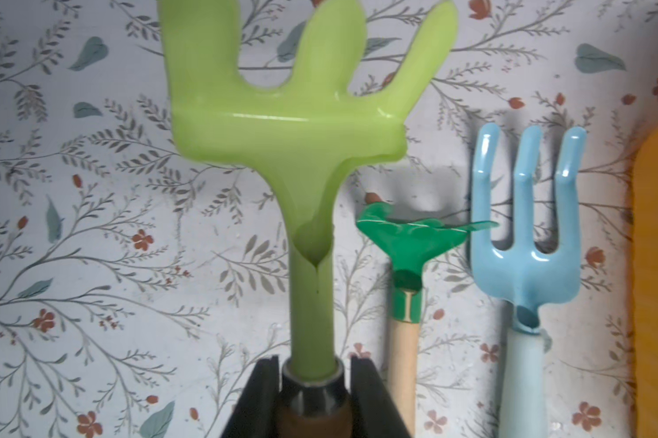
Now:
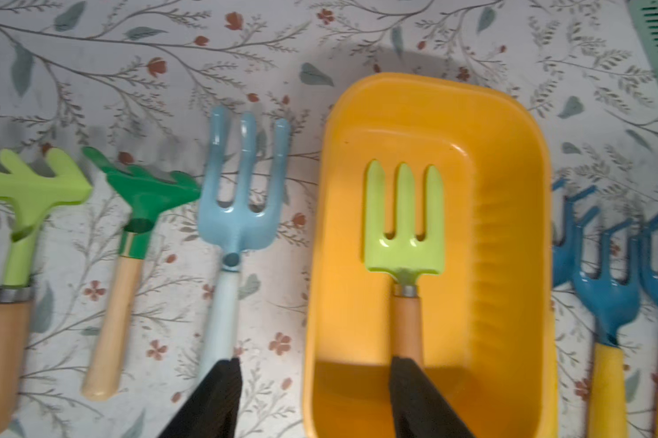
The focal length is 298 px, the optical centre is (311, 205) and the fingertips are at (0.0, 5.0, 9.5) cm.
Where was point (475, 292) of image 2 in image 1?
out of view
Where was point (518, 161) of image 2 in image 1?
out of view
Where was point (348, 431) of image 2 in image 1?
out of view
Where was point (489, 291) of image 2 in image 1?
out of view
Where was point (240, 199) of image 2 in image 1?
[520, 238]
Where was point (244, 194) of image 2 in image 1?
[525, 232]
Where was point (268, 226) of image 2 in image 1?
[566, 271]
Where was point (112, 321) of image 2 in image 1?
[403, 398]
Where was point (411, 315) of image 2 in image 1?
out of view
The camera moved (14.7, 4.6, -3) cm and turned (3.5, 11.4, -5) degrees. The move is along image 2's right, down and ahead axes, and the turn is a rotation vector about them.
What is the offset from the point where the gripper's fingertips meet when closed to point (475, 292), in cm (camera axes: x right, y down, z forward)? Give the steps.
In image 1: out of view, so can't triangulate
Depth ≈ 25.6 cm
Right of the camera ≈ 14.2 cm
Down from the camera ≈ 7.0 cm
From the fingertips = (right, down, depth) − fingertips = (14.2, 7.0, 25.6) − (0.0, 5.0, 9.5) = (14.2, 2.0, 16.1) cm
Between the fingers? no
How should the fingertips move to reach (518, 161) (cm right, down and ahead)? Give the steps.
In image 1: out of view, so can't triangulate
Depth ≈ 22.7 cm
Right of the camera ≈ 15.8 cm
Down from the camera ≈ -3.1 cm
From the fingertips = (right, down, depth) − fingertips = (15.8, -3.1, 22.7) − (0.0, 5.0, 9.5) = (15.8, -8.1, 13.2) cm
Between the fingers? no
